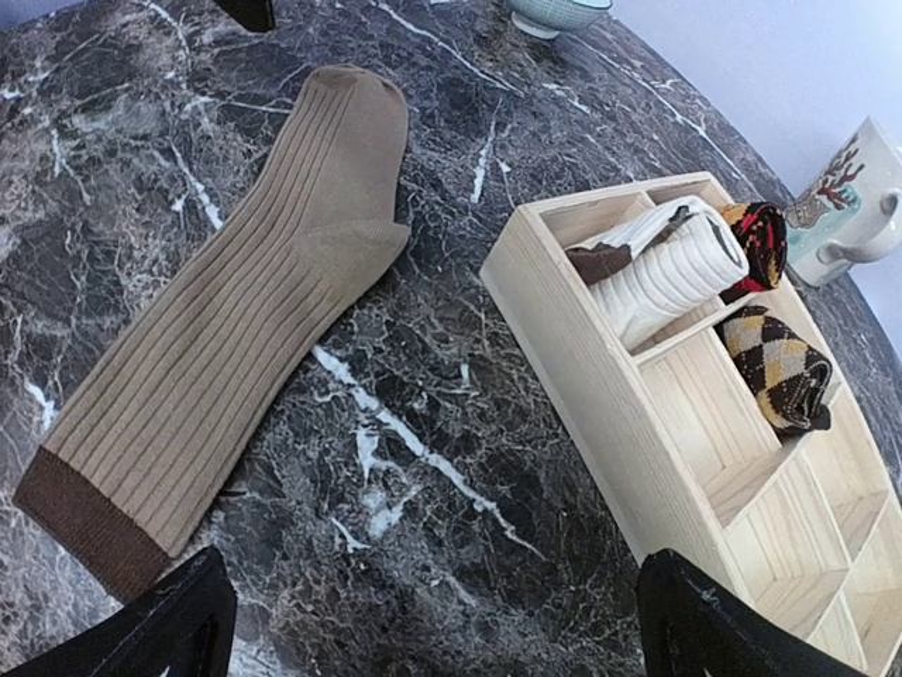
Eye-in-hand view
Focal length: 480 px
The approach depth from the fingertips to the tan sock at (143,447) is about 0.065 metres.
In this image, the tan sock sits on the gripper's left.
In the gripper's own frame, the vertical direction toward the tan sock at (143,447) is down.
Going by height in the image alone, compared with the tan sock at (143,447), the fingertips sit lower.
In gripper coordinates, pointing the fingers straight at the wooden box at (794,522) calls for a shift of 0.178 metres right and 0.075 metres down.
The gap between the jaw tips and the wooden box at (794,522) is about 0.203 metres.
